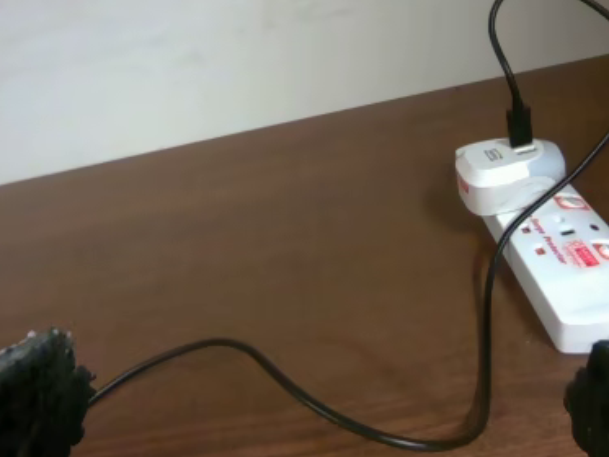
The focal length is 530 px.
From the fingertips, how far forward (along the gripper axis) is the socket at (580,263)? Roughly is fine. 7 in.
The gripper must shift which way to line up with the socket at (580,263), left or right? Right.
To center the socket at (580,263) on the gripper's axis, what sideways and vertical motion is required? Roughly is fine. Right 6 in, down 4 in.
